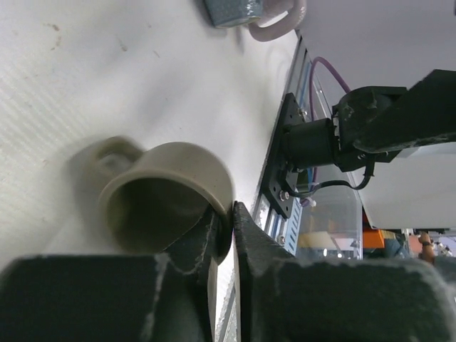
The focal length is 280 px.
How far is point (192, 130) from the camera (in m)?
0.229
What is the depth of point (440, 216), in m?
0.842
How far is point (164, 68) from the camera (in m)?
0.212
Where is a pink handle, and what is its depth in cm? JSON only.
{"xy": [271, 32], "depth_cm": 30.4}
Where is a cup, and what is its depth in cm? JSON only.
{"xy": [159, 189], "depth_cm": 17.0}
